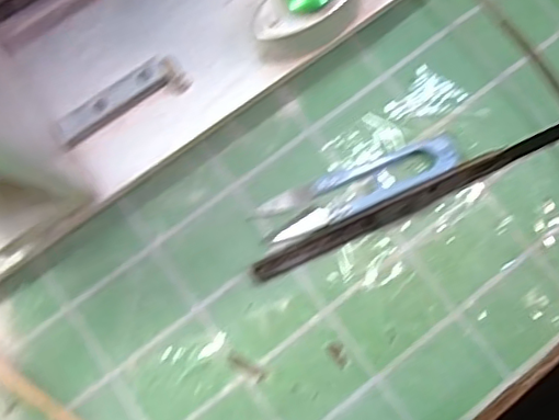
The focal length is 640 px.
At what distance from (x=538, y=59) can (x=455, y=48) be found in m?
0.04

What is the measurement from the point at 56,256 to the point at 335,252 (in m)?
0.14

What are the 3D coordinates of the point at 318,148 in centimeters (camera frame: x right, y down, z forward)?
(2.0, -3.1, 32.4)

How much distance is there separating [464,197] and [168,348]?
15.7 centimetres

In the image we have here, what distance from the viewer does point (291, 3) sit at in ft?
0.96

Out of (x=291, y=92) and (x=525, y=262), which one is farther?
(x=291, y=92)

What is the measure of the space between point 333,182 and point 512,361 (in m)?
0.12

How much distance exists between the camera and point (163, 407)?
0.30 metres

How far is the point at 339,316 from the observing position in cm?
30.4

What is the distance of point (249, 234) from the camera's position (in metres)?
0.32

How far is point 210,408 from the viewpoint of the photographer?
303 millimetres

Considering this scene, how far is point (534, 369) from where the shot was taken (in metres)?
0.29

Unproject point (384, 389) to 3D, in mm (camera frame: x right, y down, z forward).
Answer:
(48, 83, 295)

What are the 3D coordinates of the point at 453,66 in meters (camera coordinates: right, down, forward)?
(0.091, -0.075, 0.328)

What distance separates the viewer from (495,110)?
1.052 feet

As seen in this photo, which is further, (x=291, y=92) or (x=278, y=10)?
(x=291, y=92)

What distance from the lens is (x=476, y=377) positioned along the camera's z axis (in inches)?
11.49

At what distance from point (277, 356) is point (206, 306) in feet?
0.14

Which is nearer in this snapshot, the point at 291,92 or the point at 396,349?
the point at 396,349

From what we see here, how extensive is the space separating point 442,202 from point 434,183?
11 millimetres

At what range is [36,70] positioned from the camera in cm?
32.4
